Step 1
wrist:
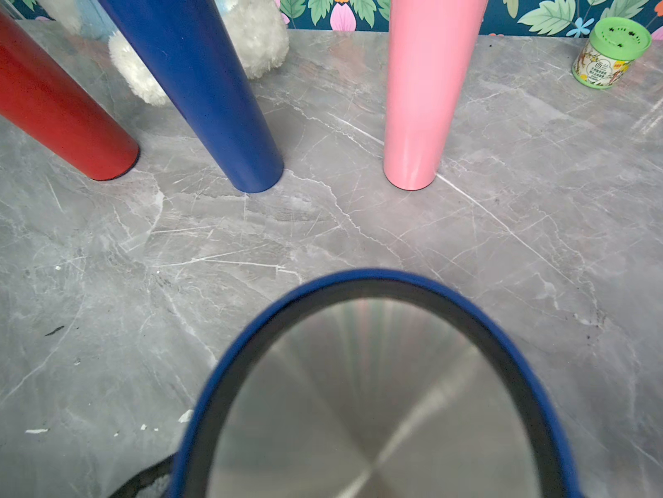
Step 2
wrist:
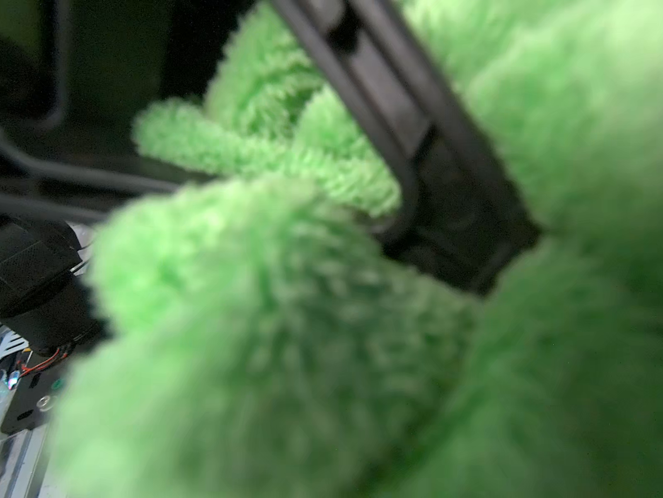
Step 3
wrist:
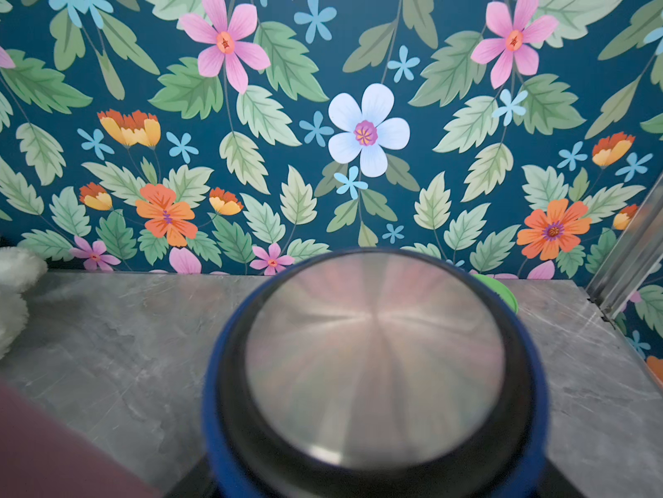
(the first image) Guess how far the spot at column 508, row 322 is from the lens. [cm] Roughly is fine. 24
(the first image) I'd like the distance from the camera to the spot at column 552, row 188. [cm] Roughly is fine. 29
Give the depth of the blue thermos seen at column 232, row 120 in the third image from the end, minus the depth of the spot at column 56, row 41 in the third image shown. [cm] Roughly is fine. -4
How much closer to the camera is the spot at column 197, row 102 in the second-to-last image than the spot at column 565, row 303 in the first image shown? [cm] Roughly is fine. 17
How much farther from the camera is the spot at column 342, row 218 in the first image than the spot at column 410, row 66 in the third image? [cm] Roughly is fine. 6
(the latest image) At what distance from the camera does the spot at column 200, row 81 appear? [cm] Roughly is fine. 28
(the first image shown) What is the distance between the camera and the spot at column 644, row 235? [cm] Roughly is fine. 25
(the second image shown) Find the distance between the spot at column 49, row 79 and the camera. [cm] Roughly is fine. 6
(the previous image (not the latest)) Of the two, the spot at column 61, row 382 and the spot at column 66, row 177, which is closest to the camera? spot at column 66, row 177
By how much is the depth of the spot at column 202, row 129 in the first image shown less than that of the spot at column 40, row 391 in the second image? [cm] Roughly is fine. 4
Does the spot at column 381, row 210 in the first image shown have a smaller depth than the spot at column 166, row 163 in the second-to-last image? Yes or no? No.
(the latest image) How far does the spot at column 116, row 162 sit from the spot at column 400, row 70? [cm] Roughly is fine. 33
